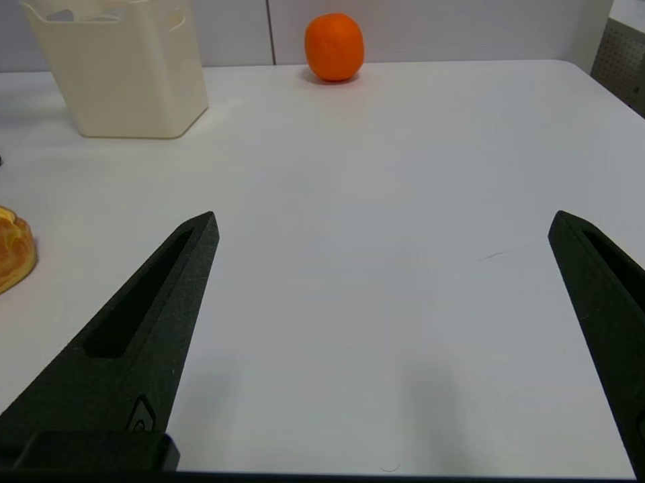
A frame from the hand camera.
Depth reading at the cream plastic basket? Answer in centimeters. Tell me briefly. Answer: 38.4 centimetres from the camera.
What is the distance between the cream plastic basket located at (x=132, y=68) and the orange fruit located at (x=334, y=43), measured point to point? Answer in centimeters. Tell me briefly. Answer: Somewhere around 22.4 centimetres.
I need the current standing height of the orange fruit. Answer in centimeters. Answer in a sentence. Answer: It stands 7.2 centimetres high.
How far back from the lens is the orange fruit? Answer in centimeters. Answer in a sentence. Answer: It's about 50.0 centimetres away.
